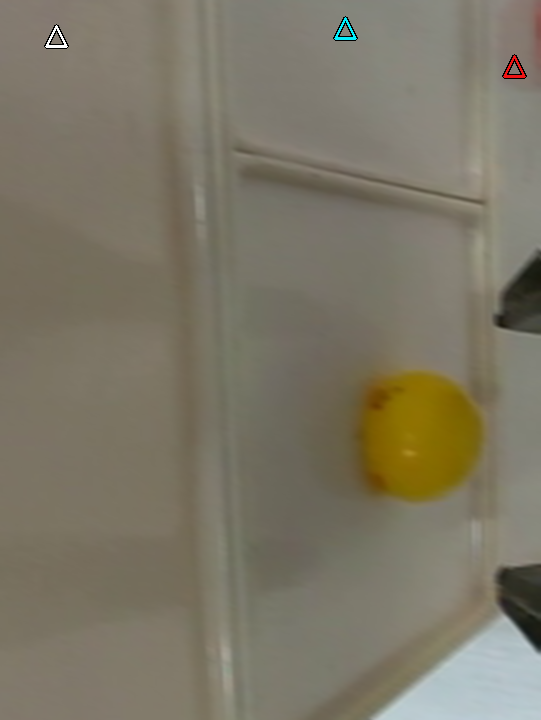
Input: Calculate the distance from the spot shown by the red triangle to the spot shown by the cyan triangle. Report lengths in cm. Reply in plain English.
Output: Close to 6.4cm.
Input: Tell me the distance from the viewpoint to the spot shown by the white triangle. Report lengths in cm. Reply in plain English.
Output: Roughly 9.7cm from the viewpoint.
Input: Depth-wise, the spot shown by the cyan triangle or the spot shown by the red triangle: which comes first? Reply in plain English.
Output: The spot shown by the cyan triangle, by the look of it.
